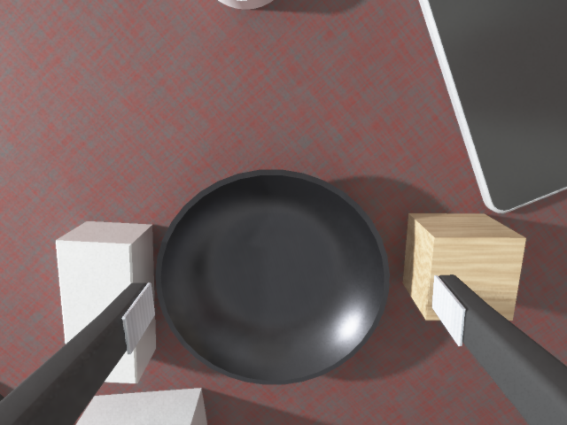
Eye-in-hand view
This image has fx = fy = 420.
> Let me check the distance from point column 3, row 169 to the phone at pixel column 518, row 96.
28.7 cm
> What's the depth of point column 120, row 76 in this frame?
22.7 cm
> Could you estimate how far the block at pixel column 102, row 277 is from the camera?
21.8 cm
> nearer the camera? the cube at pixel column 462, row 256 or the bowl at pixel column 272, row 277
the cube
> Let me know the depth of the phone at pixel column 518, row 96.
22.0 cm
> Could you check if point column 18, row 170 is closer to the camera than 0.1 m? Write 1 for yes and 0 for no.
0
